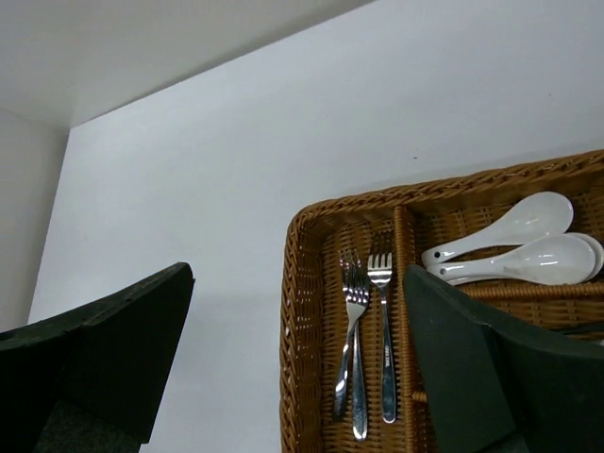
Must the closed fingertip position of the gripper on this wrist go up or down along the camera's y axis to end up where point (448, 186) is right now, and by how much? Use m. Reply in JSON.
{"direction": "up", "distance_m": 0.053}

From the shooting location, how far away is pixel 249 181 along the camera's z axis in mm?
542

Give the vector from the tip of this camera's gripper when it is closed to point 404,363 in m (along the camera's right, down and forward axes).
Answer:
(0.087, 0.101, 0.167)

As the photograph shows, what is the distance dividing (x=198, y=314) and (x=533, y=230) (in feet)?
1.404

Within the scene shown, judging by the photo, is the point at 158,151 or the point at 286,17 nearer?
the point at 286,17

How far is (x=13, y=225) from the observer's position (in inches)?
30.60

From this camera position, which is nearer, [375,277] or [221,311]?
[375,277]

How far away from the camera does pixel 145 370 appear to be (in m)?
0.109

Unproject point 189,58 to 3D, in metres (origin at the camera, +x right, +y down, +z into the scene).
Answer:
(-0.213, -0.291, 0.649)

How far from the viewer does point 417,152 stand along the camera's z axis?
0.423m

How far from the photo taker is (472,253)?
1.189ft

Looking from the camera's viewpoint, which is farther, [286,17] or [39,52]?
[39,52]

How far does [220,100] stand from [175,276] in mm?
551

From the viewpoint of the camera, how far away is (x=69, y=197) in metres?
0.798

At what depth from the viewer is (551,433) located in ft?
0.202

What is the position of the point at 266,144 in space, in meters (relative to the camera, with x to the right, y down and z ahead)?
(-0.064, -0.116, 0.544)

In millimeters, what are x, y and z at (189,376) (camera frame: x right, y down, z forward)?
(-167, 210, 508)

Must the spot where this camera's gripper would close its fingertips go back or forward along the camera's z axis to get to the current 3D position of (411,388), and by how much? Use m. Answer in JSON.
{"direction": "forward", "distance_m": 0.161}

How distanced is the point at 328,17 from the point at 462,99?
0.263 metres

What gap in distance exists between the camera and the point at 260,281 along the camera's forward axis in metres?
0.487

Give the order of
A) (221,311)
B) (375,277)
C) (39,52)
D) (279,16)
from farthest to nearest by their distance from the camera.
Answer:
(39,52) > (279,16) > (221,311) > (375,277)

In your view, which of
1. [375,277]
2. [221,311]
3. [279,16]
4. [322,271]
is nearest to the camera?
[375,277]

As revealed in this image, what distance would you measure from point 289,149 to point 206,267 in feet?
0.687

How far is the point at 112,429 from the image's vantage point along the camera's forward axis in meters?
0.091

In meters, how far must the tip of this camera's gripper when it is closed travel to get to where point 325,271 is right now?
0.286

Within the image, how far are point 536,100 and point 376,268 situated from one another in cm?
23.6

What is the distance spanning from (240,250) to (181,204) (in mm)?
158
